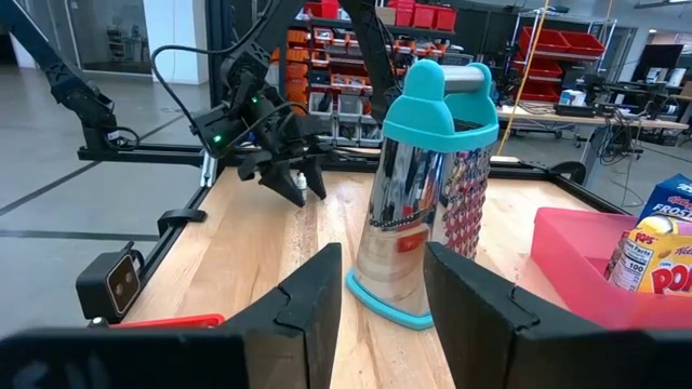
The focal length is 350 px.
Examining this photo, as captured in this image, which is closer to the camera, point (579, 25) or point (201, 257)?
point (201, 257)

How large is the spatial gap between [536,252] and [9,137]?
448.7 cm

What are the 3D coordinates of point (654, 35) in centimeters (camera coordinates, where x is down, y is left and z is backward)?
(-210.2, -402.3, -455.3)

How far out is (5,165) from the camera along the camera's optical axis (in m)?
2.708

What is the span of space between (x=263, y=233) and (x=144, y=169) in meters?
2.892

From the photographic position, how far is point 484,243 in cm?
51.9

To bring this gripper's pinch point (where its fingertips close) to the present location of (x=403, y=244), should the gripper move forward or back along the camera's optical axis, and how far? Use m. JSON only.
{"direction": "forward", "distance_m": 0.234}

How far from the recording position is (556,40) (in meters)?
3.794

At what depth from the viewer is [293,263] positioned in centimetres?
43.3

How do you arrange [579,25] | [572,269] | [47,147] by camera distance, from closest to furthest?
[572,269]
[47,147]
[579,25]

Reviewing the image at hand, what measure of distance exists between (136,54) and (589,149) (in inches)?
224.21

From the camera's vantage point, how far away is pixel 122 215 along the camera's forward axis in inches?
85.33

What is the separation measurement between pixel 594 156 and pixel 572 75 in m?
1.605

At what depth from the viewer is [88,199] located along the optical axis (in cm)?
232.3

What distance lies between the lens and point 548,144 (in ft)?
14.810

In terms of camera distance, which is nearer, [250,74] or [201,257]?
[201,257]

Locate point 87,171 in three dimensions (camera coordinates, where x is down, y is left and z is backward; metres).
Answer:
(-0.193, 2.059, -2.747)

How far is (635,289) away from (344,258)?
0.991ft

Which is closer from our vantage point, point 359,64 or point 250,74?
point 250,74

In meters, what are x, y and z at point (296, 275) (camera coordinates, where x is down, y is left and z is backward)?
(0.018, 0.012, -0.081)

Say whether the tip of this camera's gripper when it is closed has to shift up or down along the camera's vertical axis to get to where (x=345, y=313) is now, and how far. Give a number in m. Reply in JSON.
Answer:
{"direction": "down", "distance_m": 0.104}

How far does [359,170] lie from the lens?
75.6 centimetres

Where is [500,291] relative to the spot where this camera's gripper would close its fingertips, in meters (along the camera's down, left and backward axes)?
(0.001, -0.021, 0.038)

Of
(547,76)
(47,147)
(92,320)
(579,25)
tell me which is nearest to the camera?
(92,320)

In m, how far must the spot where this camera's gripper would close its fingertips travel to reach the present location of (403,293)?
0.264

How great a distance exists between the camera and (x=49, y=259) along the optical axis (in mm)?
1707

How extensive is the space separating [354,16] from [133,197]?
236.5cm
